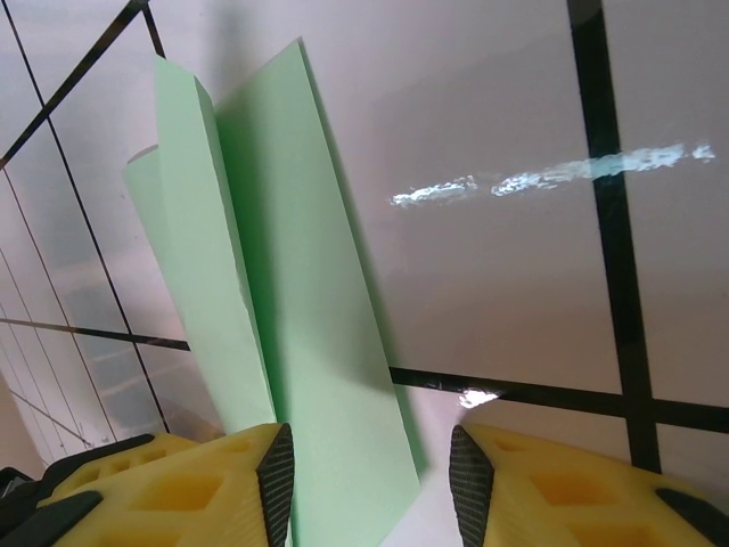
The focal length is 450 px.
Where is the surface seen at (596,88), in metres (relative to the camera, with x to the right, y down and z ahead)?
(0.030, -0.024, 0.057)

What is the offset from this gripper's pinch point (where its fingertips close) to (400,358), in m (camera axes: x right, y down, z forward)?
(0.006, -0.017, 0.003)

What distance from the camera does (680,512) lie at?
5.7 centimetres

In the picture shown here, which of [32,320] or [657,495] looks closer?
[657,495]

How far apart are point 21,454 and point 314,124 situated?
0.729m

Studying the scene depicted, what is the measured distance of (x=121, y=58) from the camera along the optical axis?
0.425ft

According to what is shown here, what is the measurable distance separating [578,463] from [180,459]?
0.064m

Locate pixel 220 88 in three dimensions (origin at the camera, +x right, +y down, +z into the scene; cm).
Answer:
(-3.4, -4.4, 10.5)

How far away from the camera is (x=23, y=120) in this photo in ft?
0.662

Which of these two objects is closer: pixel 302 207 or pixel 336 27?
pixel 336 27

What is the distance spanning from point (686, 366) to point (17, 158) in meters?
0.286

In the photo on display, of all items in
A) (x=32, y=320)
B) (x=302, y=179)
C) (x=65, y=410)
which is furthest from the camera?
(x=65, y=410)

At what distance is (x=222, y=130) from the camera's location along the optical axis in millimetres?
109

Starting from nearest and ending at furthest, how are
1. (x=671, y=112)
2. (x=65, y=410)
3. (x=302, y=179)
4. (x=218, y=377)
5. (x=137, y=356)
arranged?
1. (x=671, y=112)
2. (x=302, y=179)
3. (x=218, y=377)
4. (x=137, y=356)
5. (x=65, y=410)

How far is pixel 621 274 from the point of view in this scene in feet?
0.204

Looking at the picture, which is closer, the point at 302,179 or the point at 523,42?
the point at 523,42

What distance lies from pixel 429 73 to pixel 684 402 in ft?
0.200

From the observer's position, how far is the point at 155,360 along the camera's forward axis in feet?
0.631

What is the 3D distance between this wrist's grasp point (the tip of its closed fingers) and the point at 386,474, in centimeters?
2.2

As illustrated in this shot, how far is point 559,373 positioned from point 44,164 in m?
0.230

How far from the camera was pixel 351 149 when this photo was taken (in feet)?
0.282

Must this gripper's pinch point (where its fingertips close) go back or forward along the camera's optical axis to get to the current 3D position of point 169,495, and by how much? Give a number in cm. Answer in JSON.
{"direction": "back", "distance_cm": 2.4}

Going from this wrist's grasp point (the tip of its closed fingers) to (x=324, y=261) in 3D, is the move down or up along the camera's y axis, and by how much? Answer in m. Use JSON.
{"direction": "up", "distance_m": 0.038}

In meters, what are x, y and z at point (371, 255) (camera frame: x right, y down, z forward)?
(0.002, -0.005, 0.091)

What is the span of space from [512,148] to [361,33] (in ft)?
0.108

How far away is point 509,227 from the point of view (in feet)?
0.232

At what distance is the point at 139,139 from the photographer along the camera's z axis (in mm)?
138
